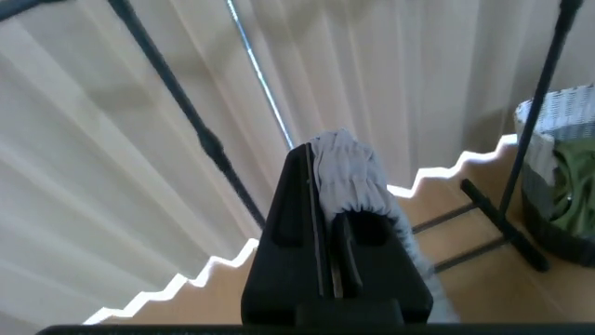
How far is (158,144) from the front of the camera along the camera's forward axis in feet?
2.771

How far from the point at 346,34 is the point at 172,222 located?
85.3 centimetres

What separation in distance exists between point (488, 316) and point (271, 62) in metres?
0.974

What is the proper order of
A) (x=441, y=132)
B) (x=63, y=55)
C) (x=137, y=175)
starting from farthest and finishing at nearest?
(x=441, y=132) → (x=137, y=175) → (x=63, y=55)

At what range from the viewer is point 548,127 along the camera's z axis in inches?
34.87

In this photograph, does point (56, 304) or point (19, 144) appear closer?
point (19, 144)

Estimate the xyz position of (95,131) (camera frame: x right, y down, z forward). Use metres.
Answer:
(-0.502, -0.086, 0.772)

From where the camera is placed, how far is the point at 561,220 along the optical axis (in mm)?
725

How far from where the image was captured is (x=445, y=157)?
1.185m

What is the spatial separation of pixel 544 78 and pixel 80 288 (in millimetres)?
1617

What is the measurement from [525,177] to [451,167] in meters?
0.332

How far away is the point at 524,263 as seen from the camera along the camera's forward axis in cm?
96.5

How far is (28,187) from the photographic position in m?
0.826

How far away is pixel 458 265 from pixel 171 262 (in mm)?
1062

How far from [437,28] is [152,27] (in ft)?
2.350

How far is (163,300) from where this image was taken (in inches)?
50.89

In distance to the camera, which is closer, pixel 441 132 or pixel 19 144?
pixel 19 144

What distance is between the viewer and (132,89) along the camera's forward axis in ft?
2.402

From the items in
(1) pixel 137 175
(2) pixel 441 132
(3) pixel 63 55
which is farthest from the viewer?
(2) pixel 441 132

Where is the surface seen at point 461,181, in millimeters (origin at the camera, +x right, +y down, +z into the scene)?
(678, 66, 1210)

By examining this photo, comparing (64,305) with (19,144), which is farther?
(64,305)

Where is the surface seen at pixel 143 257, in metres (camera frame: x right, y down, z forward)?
(-0.560, 0.346, 1.139)

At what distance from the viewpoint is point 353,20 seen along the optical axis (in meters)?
0.763
